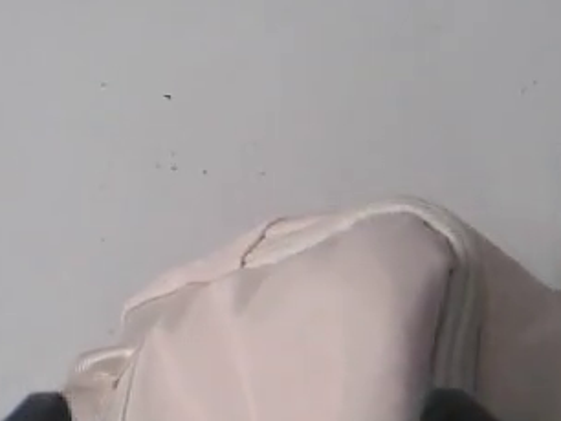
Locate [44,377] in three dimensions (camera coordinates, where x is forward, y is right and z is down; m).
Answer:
(0.366, -0.097, 0.069)

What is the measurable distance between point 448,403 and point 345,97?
1.263 ft

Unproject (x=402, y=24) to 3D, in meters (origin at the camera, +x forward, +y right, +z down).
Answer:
(0.529, 0.070, -0.108)

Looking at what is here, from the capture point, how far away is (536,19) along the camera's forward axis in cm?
54.7

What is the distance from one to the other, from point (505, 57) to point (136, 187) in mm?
228

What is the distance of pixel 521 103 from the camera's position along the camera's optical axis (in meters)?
0.498

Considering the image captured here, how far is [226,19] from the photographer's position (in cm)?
51.5

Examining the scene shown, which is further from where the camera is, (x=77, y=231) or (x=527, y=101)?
(x=527, y=101)

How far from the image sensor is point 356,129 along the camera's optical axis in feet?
1.550

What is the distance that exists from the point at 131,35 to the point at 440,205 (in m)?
0.194

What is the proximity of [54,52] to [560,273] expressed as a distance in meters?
0.282

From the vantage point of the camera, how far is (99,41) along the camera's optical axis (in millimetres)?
491

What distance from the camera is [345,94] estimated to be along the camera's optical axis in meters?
0.488

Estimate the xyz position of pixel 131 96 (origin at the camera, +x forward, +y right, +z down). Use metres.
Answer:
(0.468, -0.078, -0.060)

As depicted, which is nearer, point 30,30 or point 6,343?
point 6,343

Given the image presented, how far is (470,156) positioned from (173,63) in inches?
6.50

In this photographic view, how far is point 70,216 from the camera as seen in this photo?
1.366ft

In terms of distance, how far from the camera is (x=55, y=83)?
467 millimetres

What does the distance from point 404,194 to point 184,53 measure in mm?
146

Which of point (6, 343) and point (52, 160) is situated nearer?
point (6, 343)

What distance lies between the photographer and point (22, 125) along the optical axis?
17.60 inches
